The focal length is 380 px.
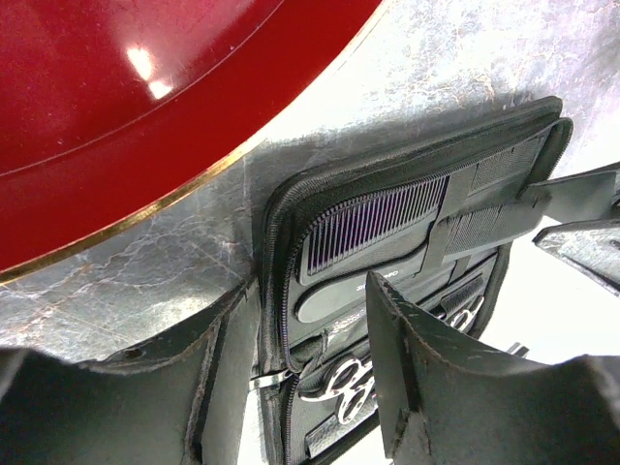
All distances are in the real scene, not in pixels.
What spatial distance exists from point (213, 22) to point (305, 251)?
0.079 m

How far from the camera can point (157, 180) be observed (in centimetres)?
8.3

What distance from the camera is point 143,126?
3.60 inches

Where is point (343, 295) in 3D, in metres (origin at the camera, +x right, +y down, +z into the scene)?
(0.013, 0.029, 0.176)

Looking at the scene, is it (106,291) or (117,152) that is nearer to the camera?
(117,152)

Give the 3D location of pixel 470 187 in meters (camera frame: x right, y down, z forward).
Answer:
(0.080, -0.024, 0.197)

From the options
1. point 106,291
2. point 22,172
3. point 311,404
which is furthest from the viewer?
point 311,404

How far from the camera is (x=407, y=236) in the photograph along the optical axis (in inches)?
7.34

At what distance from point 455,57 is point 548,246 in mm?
122

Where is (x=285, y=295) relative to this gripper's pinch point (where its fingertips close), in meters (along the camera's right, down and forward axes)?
(-0.010, 0.006, 0.001)

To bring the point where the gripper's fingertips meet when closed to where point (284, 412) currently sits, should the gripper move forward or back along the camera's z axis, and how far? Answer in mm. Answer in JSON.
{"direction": "forward", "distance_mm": 45}

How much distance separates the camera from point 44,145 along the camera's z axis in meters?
0.083

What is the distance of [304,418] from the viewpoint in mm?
212

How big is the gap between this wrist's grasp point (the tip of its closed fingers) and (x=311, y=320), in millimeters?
28

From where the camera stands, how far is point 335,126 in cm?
14.0

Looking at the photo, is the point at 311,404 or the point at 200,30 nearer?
the point at 200,30

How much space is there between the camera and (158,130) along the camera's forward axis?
0.297 feet

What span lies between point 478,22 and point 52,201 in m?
0.173

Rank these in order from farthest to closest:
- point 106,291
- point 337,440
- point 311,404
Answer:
1. point 337,440
2. point 311,404
3. point 106,291

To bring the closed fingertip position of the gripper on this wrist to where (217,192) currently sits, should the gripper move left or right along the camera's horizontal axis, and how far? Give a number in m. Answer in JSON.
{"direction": "left", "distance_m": 0.030}

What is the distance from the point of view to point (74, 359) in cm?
11.8

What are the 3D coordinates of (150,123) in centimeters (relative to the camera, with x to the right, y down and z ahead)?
(-4.0, -2.7, 9.2)

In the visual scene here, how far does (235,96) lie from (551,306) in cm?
67.6

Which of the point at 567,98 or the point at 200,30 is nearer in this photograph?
the point at 200,30

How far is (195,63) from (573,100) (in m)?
0.280

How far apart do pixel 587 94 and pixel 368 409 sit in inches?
10.98

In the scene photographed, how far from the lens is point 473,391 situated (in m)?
0.047
